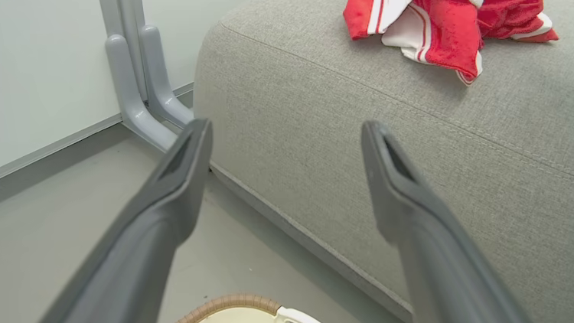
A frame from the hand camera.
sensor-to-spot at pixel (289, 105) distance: 0.42 meters.
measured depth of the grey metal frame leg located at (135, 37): 0.67 meters.
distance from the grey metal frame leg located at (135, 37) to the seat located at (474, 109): 0.59 meters.
